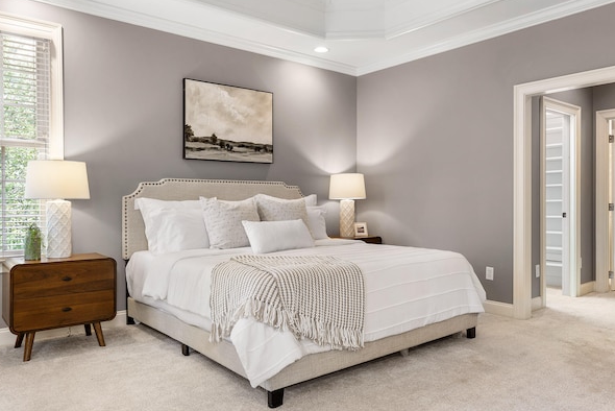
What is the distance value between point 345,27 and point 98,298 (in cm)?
327

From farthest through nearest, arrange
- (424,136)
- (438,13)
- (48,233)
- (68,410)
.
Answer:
(424,136) → (438,13) → (48,233) → (68,410)

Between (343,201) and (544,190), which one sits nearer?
(544,190)

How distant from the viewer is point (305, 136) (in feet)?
17.2

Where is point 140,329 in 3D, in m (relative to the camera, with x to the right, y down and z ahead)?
(-1.33, 0.98, 3.79)

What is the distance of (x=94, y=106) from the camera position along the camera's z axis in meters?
3.83

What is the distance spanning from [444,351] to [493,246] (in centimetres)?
149

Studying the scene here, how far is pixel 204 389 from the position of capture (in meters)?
2.57

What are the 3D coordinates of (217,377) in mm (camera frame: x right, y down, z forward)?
(-521, 993, 2747)

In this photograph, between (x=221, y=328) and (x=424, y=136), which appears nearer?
(x=221, y=328)

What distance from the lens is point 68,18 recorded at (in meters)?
3.69

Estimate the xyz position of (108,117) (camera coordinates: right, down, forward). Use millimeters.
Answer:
(-1636, -727, 3909)

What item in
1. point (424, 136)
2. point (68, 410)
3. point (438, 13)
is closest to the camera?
point (68, 410)

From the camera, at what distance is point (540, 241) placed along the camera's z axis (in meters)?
4.41

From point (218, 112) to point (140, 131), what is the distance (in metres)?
0.77

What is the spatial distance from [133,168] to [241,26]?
159 centimetres

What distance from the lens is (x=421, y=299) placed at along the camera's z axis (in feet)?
9.96

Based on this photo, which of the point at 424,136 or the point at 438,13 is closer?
the point at 438,13

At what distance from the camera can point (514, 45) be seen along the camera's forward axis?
4.12 meters

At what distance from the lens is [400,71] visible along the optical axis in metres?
5.14

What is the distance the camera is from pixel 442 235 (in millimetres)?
4739

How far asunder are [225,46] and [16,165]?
83.5 inches

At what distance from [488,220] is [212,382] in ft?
9.54
